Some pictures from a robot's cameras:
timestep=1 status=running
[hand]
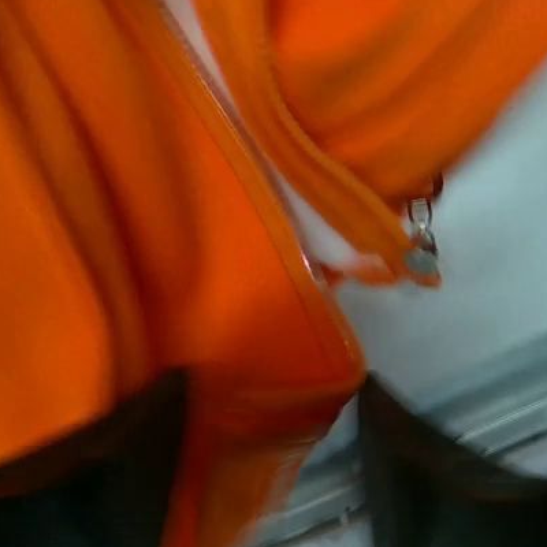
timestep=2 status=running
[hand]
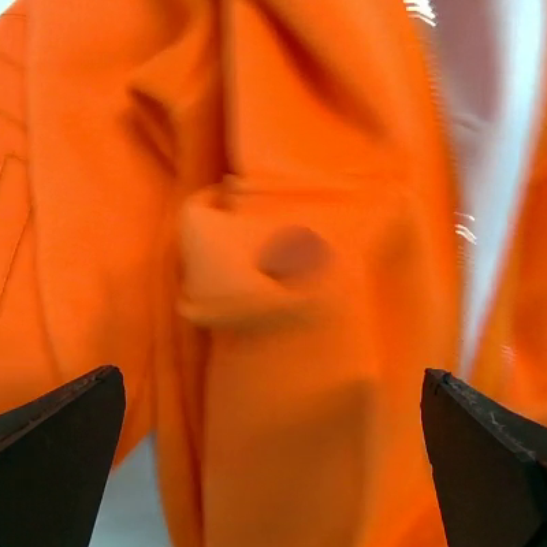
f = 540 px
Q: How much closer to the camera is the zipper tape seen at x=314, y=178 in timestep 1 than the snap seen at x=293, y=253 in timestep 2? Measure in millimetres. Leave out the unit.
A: 78
